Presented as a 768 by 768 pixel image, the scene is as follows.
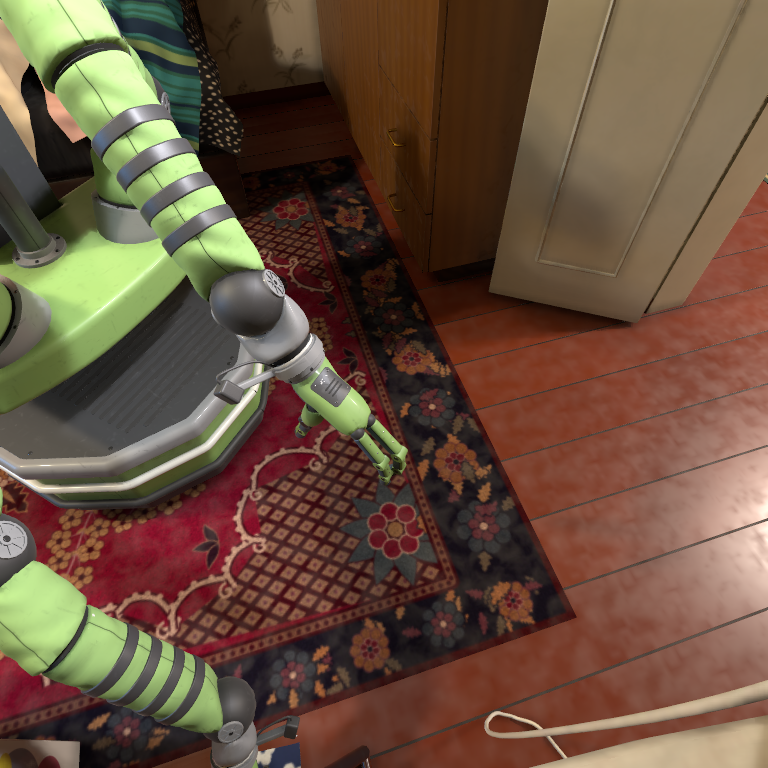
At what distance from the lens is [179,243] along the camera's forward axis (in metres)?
0.496

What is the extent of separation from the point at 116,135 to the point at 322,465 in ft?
2.775

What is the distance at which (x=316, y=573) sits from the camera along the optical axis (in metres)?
1.049

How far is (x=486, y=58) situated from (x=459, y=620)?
3.740 ft

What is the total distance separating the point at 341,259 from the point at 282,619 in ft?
3.474

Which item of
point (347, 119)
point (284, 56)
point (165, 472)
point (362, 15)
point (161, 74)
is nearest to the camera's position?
point (165, 472)

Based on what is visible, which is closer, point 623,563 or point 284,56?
point 623,563

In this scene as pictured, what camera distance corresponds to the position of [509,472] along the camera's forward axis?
117.8 cm

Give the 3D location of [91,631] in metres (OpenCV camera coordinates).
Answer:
(-0.331, 0.280, 0.577)

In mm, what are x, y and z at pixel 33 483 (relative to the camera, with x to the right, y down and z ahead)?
(-678, 193, 985)

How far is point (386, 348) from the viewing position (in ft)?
4.589

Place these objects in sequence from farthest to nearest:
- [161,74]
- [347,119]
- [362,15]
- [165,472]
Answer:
[347,119] → [362,15] → [161,74] → [165,472]

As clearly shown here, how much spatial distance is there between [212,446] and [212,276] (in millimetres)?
602

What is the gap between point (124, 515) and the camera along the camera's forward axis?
112.8cm

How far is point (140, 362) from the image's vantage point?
3.451 feet

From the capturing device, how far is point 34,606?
21.45 inches

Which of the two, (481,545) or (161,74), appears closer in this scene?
(481,545)

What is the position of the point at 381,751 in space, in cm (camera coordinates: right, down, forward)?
(-0.4, 63.1, 87.5)

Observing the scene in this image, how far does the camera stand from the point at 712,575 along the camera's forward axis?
3.403 feet

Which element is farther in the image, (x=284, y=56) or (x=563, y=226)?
(x=284, y=56)

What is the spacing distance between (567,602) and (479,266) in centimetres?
96.0

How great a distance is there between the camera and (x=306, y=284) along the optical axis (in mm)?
1552

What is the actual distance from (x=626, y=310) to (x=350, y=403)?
110.0 cm
